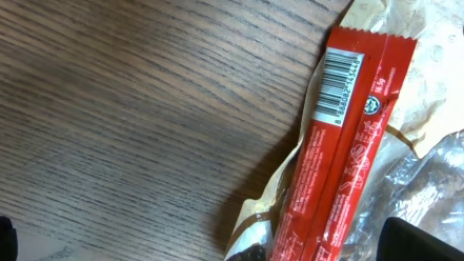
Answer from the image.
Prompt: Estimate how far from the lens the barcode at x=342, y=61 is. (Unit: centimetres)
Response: 14.8 centimetres, roughly.

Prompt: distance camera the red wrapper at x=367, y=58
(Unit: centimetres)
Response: 14.4 centimetres or so.

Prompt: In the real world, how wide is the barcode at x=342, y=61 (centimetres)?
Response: About 1.3 centimetres.

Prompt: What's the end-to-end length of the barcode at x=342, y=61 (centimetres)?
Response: Best guess, 3.2 centimetres.

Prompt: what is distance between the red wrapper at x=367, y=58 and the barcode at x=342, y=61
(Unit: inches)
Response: Roughly 0.4 inches in a straight line.

